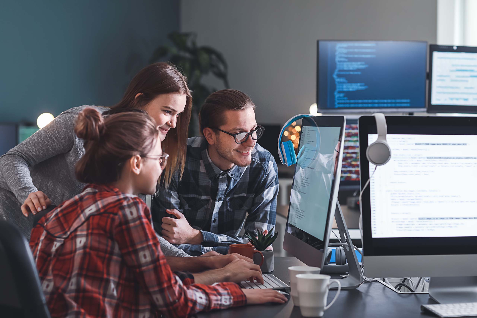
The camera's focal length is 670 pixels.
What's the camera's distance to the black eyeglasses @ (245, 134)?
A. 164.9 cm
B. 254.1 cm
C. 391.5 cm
B. 254.1 cm

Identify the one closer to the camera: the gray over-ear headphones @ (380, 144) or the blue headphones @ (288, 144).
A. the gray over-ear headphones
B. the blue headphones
A. the gray over-ear headphones

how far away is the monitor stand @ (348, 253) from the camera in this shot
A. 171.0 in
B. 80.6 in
B. 80.6 in

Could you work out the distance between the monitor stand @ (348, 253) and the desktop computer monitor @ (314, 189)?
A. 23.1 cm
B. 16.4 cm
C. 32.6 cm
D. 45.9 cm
A. 23.1 cm

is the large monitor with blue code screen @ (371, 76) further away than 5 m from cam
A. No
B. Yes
A. No

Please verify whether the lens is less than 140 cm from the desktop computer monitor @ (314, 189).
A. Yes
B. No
B. No

